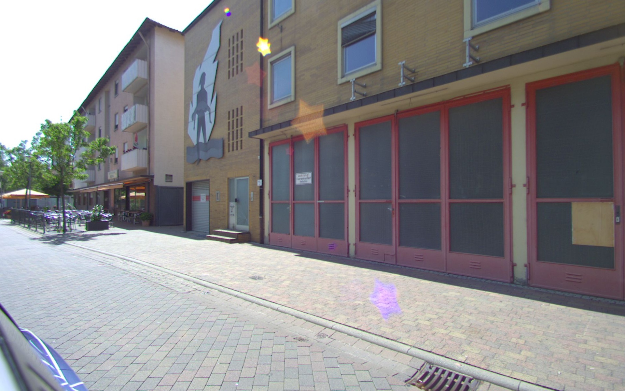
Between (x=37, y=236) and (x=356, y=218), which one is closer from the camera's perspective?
(x=356, y=218)

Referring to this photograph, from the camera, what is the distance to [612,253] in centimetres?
484

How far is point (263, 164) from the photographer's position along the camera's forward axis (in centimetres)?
1147

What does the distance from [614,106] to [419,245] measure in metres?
3.87

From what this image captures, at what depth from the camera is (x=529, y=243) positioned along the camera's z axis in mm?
5585

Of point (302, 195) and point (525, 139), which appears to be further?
point (302, 195)

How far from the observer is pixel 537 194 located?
17.9 feet

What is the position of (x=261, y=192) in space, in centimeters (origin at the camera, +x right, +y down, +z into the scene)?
(-161, -5, 1144)

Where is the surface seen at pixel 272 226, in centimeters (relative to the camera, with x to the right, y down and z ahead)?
(-120, 107, 1103)

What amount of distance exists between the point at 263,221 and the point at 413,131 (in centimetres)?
608

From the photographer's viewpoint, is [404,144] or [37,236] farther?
[37,236]

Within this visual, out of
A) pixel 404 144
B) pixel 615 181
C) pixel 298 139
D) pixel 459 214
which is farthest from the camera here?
pixel 298 139

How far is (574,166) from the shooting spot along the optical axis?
5.18 m

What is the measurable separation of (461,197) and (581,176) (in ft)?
6.16

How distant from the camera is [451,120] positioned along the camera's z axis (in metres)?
6.62

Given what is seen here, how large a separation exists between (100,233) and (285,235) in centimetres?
1194

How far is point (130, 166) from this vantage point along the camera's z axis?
21563 mm

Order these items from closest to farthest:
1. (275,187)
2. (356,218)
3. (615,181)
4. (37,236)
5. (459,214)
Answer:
(615,181)
(459,214)
(356,218)
(275,187)
(37,236)

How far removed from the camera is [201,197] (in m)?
15.8

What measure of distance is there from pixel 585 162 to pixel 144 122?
872 inches

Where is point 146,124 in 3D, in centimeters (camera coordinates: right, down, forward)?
(-1046, -439, 2111)

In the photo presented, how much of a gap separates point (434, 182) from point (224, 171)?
909 centimetres

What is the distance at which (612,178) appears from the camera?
487 centimetres
